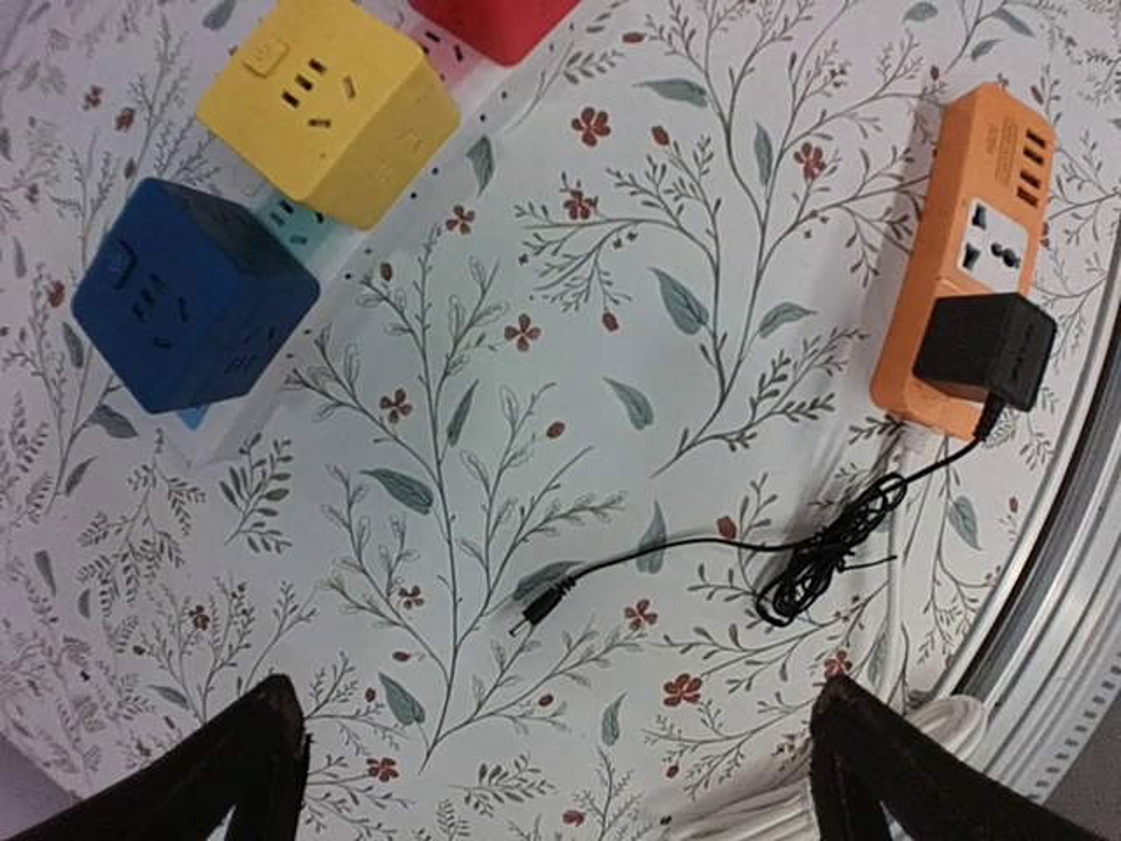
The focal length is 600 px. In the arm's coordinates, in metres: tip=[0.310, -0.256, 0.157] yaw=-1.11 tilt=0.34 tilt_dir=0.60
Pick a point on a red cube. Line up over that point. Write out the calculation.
Red cube: at (503, 30)
Going straight down, the gripper lands at: (576, 499)
Error right in the picture: about -0.023 m
Error up in the picture: about 0.171 m
Picture right, in the arm's axes = (cos(yaw), sin(yaw)) = (cos(-1.11), sin(-1.11)) = (0.445, -0.896)
Picture up, in the arm's axes = (-sin(yaw), cos(yaw)) = (0.896, 0.445)
Move = error right * picture right + error up * picture up = -0.023 * (0.445, -0.896) + 0.171 * (0.896, 0.445) = (0.143, 0.097) m
Target = tip + move = (0.310, -0.256) + (0.143, 0.097) = (0.453, -0.159) m
Distance to move = sqrt(0.143^2 + 0.097^2) = 0.173 m
Lined up to begin with (within 0.02 m)? 0.173 >= 0.02, so no
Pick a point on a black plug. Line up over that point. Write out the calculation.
Black plug: at (987, 342)
Going straight down, the gripper lands at: (576, 499)
Error right in the picture: about 0.138 m
Error up in the picture: about 0.068 m
Picture right, in the arm's axes = (cos(yaw), sin(yaw)) = (cos(-1.11), sin(-1.11)) = (0.445, -0.896)
Picture up, in the arm's axes = (-sin(yaw), cos(yaw)) = (0.896, 0.445)
Move = error right * picture right + error up * picture up = 0.138 * (0.445, -0.896) + 0.068 * (0.896, 0.445) = (0.122, -0.093) m
Target = tip + move = (0.310, -0.256) + (0.122, -0.093) = (0.432, -0.349) m
Distance to move = sqrt(0.122^2 + (-0.093)^2) = 0.153 m
Lined up to begin with (within 0.02 m)? 0.153 >= 0.02, so no
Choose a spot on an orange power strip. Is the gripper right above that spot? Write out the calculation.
Orange power strip: at (978, 235)
Going straight down, the gripper lands at: (576, 499)
Error right in the picture: about 0.167 m
Error up in the picture: about 0.115 m
Picture right, in the arm's axes = (cos(yaw), sin(yaw)) = (cos(-1.11), sin(-1.11)) = (0.445, -0.896)
Picture up, in the arm's axes = (-sin(yaw), cos(yaw)) = (0.896, 0.445)
Move = error right * picture right + error up * picture up = 0.167 * (0.445, -0.896) + 0.115 * (0.896, 0.445) = (0.177, -0.098) m
Target = tip + move = (0.310, -0.256) + (0.177, -0.098) = (0.487, -0.354) m
Distance to move = sqrt(0.177^2 + (-0.098)^2) = 0.202 m
Lined up (within 0.02 m)? 0.202 >= 0.02, so no
